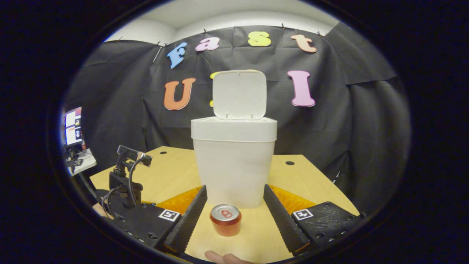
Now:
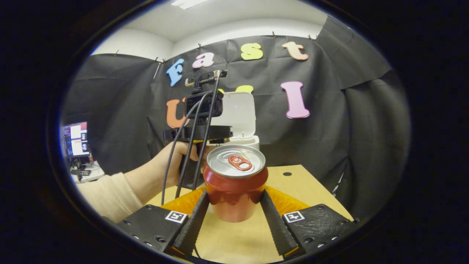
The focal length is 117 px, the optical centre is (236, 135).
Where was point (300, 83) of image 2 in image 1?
[307, 73]
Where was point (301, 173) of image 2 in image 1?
[304, 163]
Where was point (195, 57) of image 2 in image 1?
[199, 41]
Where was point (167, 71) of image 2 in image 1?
[169, 54]
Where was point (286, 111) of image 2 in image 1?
[292, 98]
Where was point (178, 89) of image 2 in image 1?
[178, 71]
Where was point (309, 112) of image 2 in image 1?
[315, 102]
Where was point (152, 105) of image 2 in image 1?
[150, 88]
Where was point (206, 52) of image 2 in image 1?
[211, 36]
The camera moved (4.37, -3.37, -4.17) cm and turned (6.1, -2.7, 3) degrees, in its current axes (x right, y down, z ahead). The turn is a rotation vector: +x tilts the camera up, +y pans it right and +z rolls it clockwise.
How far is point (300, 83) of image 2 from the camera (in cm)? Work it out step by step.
Same point in image 1: (307, 73)
Lens distortion: too large to triangulate
Estimated depth ~ 65.3 cm
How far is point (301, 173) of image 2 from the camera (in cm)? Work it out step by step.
Same point in image 1: (304, 163)
Lens distortion: too large to triangulate
Estimated depth ~ 57.4 cm
